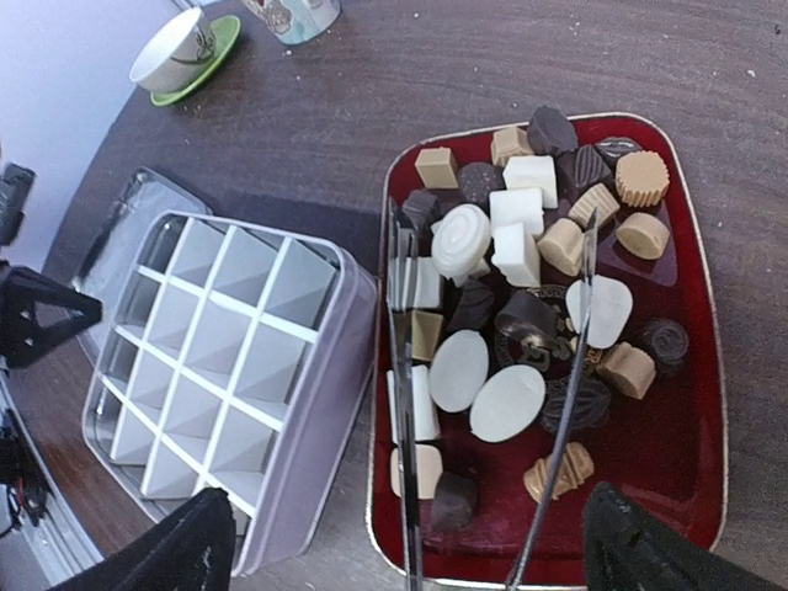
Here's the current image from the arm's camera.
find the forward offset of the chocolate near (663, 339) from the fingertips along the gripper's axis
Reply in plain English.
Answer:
Projected onto the approach axis, the distance from the fingertips to the chocolate near (663, 339) comes to 78 mm.
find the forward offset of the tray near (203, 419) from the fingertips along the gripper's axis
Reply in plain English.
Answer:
Projected onto the approach axis, the distance from the fingertips to the tray near (203, 419) comes to 112 mm.
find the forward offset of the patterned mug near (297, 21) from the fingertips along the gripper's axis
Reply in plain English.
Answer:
Projected onto the approach axis, the distance from the fingertips to the patterned mug near (297, 21) comes to 354 mm.
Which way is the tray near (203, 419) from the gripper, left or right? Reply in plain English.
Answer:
Relative to my fingers, the tray near (203, 419) is on my left.
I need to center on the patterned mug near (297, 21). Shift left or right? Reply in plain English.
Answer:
Horizontally, the patterned mug near (297, 21) is offset from the gripper to the left.
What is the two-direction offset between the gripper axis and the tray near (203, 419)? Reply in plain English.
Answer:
To line the gripper up with the tray near (203, 419) in its own frame, it should move 119 mm left and 72 mm down.
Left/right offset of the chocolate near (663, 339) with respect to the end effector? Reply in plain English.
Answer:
The arm's lateral step to align the jaws with the chocolate near (663, 339) is 116 mm right.
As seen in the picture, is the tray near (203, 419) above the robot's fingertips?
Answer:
Yes.
